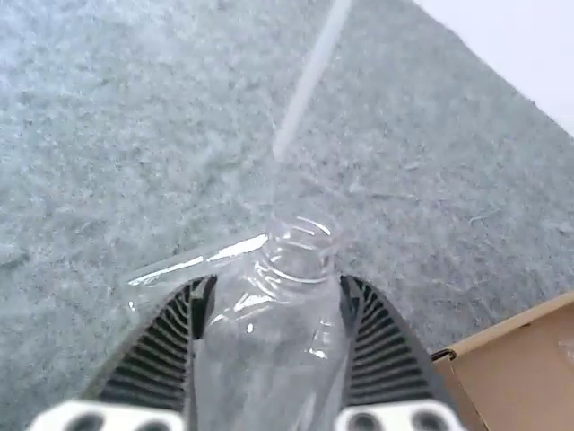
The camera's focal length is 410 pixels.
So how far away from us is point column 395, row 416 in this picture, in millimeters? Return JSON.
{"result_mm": 73}
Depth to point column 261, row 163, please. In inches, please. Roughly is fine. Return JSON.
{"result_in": 11}
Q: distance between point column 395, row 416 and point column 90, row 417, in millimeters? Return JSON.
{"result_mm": 54}
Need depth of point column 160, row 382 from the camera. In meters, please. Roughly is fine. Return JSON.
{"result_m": 0.08}
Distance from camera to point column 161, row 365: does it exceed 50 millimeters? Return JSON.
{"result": true}
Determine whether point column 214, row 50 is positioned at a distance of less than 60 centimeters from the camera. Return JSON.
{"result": true}
